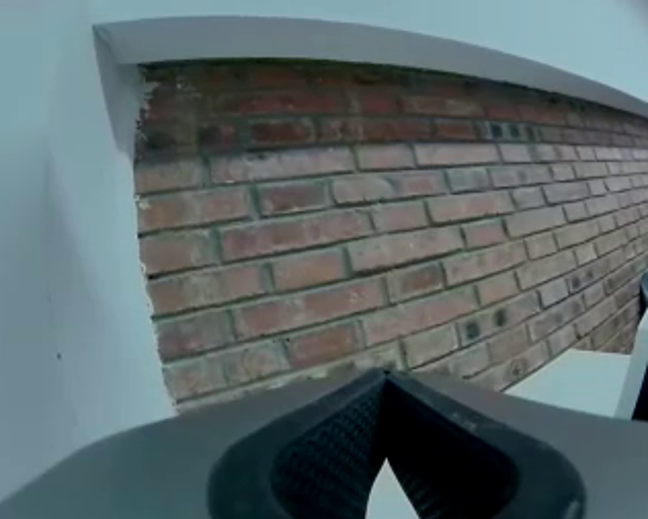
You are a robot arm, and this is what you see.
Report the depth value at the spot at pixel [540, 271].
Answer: 619mm
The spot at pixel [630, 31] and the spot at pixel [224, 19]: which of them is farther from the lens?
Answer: the spot at pixel [630, 31]
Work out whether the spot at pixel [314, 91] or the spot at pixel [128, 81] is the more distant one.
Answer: the spot at pixel [314, 91]
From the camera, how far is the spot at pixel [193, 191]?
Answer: 467mm
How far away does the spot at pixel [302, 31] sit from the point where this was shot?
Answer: 400mm
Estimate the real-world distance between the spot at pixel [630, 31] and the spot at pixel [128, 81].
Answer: 1918mm
